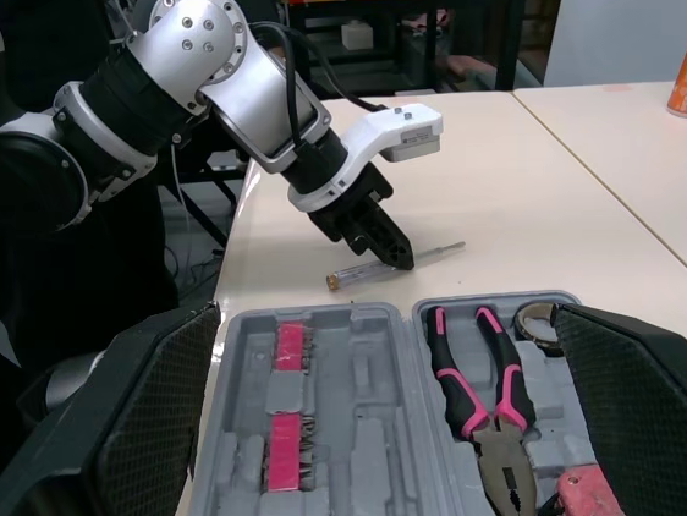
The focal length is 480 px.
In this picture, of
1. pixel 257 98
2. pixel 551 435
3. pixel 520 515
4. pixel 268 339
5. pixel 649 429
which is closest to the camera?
pixel 649 429

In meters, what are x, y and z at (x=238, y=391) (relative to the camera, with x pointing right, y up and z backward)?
(-0.066, -0.084, -0.299)

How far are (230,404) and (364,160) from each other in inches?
7.24

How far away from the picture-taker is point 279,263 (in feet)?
1.40

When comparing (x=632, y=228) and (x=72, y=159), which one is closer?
(x=72, y=159)

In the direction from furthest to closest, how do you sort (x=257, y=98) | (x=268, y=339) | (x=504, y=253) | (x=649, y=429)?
1. (x=504, y=253)
2. (x=268, y=339)
3. (x=257, y=98)
4. (x=649, y=429)

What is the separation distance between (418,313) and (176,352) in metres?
0.27

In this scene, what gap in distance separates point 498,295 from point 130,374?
0.31 m

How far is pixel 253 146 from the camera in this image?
306 millimetres

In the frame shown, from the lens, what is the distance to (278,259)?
43.3 cm

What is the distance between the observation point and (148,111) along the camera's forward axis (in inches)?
11.33

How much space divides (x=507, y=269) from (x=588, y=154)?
0.27 meters

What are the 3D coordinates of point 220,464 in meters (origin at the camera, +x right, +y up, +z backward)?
(-0.065, -0.110, -0.252)

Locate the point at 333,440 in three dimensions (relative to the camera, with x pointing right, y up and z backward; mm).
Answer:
(-6, -102, -263)

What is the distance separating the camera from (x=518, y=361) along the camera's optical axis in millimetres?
293

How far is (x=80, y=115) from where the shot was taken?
0.29 metres

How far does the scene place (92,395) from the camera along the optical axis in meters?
0.06

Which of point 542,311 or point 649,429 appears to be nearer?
point 649,429

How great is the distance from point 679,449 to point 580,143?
2.004 feet

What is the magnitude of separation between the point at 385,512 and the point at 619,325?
18.7 cm

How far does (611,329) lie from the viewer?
79 mm

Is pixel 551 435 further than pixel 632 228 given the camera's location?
No

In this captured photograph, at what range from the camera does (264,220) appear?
0.49 m
